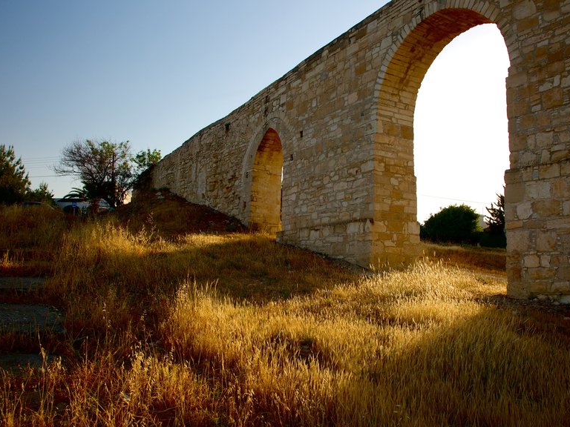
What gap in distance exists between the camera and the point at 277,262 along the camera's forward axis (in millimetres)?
8620

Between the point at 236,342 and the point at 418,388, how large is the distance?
141 centimetres

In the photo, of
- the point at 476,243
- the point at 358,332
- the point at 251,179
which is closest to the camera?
the point at 358,332

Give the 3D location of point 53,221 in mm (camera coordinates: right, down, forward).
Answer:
(-5458, 184, 9889)

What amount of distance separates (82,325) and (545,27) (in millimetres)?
7021

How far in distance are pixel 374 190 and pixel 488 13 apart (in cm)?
375

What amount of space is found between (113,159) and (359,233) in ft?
67.1

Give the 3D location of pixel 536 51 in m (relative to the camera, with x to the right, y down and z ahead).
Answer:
(3.71, -2.38, 5.78)

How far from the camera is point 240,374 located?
275 centimetres

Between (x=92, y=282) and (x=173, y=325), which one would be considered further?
(x=92, y=282)

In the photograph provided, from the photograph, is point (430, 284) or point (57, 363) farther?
point (430, 284)

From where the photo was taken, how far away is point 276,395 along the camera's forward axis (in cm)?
239

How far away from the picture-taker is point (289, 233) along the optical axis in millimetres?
11343

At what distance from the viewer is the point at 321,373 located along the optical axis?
8.75ft

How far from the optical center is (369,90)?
901 cm

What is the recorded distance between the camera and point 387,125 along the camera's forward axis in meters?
8.84

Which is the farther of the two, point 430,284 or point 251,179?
point 251,179

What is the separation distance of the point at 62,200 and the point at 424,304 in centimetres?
3401

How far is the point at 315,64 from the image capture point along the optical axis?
36.3 feet

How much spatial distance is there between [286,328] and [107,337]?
152 cm

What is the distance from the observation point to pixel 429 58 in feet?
28.5

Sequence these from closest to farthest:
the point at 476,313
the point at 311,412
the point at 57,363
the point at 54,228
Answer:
the point at 311,412, the point at 57,363, the point at 476,313, the point at 54,228

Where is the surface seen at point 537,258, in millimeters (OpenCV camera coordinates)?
(3509, 623, 5459)
